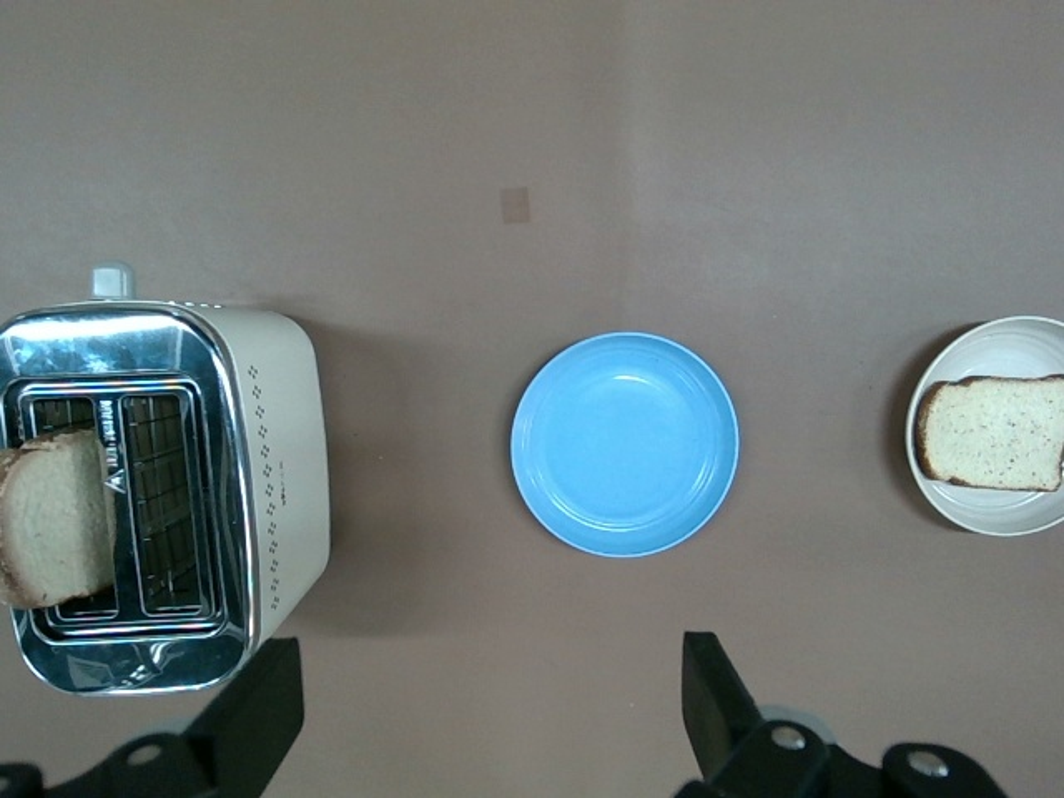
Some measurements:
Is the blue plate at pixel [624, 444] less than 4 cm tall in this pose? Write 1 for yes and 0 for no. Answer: 1
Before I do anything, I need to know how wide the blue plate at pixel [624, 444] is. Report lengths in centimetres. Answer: 19.8 cm
